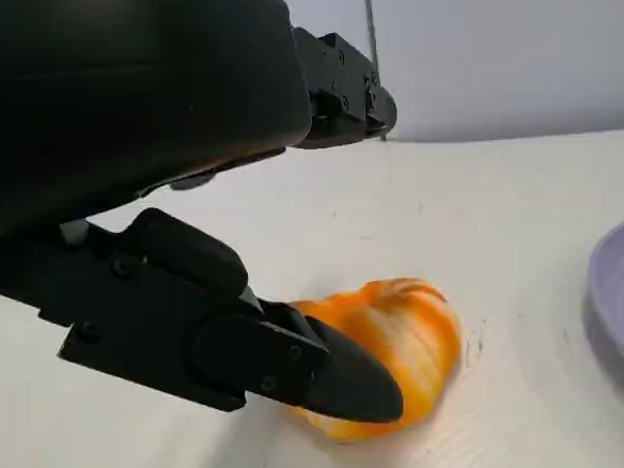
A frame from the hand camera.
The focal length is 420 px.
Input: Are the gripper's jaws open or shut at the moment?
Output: The gripper is open, with a clear gap between its two black fingers.
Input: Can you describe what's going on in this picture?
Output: A black robotic gripper reaches in from the left over a pale tabletop, with a rounded orange and cream object by its lower finger. Part of a light purple, rounded item shows at the right edge, and a plain pale wall stands behind the table.
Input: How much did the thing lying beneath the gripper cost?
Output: The photo gives no way to tell what it cost.
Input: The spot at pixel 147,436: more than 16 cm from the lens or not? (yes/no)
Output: yes
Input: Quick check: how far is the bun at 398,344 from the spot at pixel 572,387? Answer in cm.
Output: 10
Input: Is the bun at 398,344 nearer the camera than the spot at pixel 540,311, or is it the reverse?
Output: bun at 398,344
